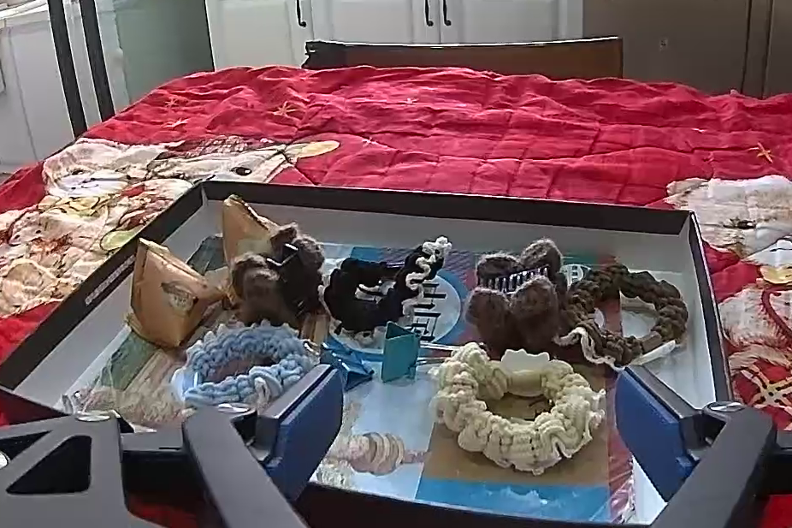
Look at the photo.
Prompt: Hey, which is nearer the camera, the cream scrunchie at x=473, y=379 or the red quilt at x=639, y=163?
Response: The cream scrunchie, by the look of it.

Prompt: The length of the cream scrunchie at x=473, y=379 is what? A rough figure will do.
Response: 65 millimetres, roughly.

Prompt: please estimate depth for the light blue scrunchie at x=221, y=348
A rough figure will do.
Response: Its depth is about 281 millimetres.

